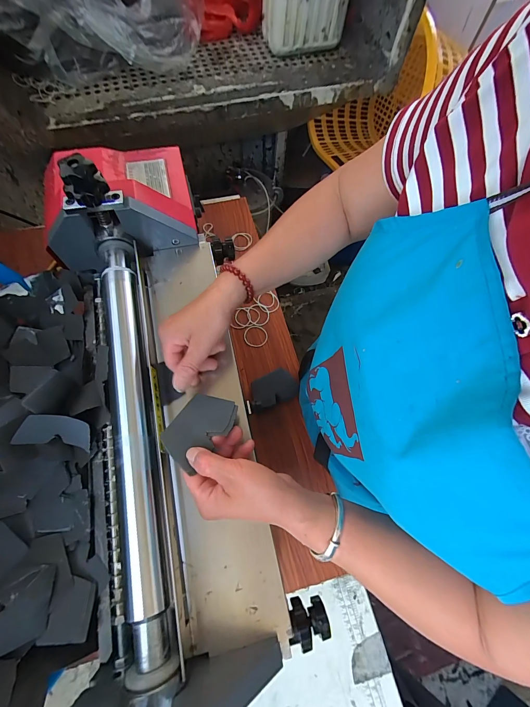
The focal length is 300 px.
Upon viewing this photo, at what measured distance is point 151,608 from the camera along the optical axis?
27.8cm

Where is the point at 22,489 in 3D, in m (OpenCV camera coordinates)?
(-0.312, 0.174, 0.390)

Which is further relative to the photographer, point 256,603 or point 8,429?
point 8,429

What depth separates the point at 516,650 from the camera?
0.749ft

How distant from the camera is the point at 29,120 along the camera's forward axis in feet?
2.220

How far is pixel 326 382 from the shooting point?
32.2 centimetres

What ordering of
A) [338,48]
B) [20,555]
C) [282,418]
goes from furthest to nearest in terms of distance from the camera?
[338,48]
[282,418]
[20,555]

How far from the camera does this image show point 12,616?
0.325 metres

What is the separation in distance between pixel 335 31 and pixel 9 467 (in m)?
1.132

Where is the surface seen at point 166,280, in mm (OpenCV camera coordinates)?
(-146, -108, 450)

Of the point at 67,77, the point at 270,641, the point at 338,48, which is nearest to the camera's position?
the point at 270,641

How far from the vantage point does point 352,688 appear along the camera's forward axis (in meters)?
0.446

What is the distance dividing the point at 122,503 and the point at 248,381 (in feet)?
1.080

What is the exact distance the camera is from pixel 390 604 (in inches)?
10.59

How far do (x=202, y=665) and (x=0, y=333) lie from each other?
0.483 m

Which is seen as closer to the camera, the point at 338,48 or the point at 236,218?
the point at 236,218

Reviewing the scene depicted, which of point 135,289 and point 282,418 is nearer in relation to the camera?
point 135,289

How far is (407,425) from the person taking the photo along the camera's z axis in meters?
0.197

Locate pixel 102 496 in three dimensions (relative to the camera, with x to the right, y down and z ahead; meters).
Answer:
(-0.205, 0.181, 0.385)

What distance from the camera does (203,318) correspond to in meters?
0.330

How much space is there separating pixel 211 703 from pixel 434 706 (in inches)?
17.71

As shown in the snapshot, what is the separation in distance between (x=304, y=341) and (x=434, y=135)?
1.159 metres

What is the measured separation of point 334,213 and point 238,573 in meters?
0.419
